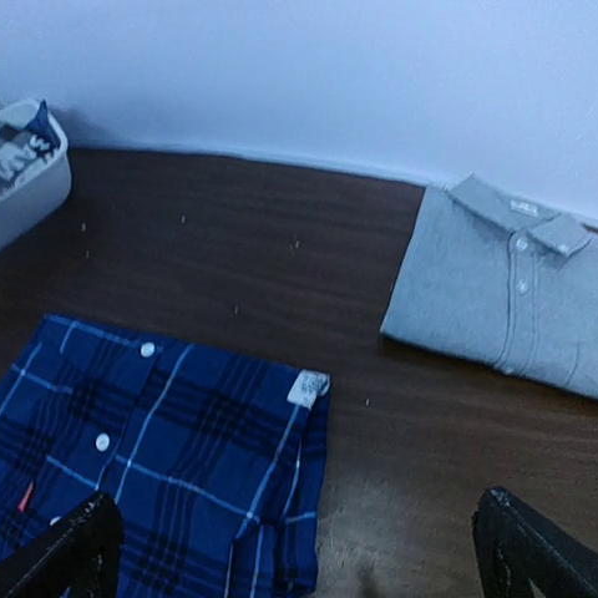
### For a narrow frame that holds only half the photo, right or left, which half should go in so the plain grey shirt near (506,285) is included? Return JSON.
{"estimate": "right"}

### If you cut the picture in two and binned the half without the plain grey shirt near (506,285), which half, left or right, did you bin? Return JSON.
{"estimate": "left"}

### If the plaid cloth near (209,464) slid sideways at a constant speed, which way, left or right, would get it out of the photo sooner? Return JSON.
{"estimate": "left"}

